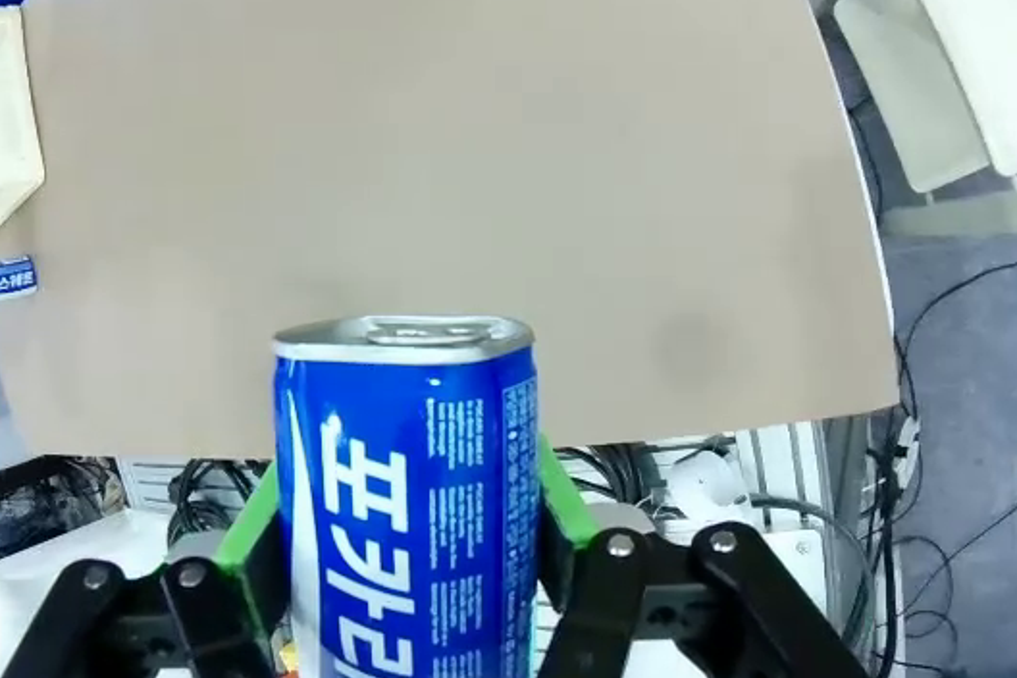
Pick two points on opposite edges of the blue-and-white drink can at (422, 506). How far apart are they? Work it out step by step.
True size ≈ 4.3 cm
Opposite edges: (279, 512), (537, 503)
Apparent size = √((537 − 279)² + (512 − 503)²) = 258 px
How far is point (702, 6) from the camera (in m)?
0.313
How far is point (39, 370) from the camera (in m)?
0.876
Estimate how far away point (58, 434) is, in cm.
87.6
